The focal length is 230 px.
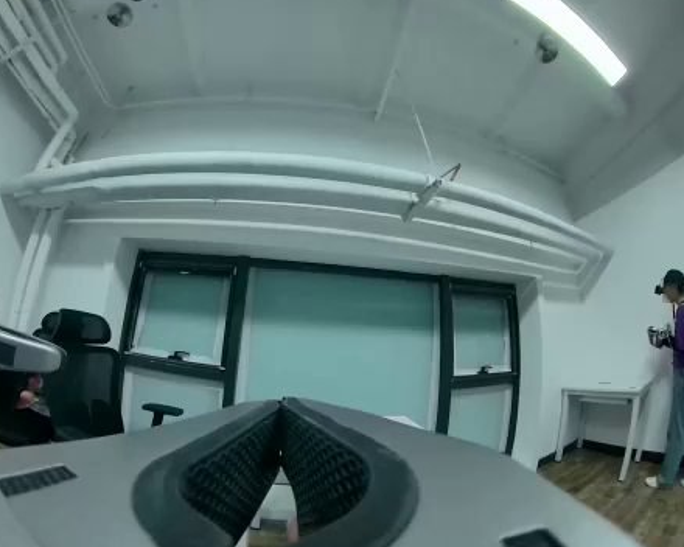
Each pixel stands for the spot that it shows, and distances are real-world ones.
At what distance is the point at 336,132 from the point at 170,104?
1.579m

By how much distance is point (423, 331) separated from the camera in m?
2.021

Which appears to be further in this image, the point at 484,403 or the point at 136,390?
the point at 484,403

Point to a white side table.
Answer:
(607, 390)

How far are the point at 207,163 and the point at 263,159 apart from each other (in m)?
0.296

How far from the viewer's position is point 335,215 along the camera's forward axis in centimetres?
165.7

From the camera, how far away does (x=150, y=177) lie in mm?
1099

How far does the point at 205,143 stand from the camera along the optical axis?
61.75 inches

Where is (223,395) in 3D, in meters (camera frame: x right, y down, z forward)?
(-0.811, 0.877, 1.397)

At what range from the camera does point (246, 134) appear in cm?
167.7

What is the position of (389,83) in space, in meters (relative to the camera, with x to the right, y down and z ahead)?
(0.460, -1.558, 1.692)

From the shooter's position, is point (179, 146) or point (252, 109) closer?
point (179, 146)

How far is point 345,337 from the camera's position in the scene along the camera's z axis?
1841 millimetres

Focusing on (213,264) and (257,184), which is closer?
(257,184)

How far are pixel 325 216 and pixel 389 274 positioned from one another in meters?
0.765

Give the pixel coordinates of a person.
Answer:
(683,378)

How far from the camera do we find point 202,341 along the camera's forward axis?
1542 millimetres

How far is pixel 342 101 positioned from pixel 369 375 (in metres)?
2.418

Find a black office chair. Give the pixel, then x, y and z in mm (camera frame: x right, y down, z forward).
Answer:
(78,364), at (-1211, 434, 627)

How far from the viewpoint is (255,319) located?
1706mm
